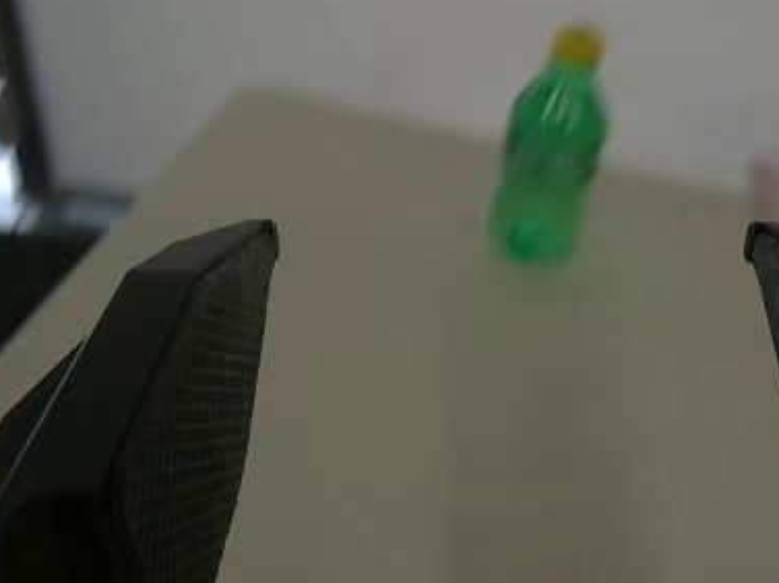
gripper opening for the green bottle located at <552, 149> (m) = 0.061
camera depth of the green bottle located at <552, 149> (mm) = 515
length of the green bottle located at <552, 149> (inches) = 6.4
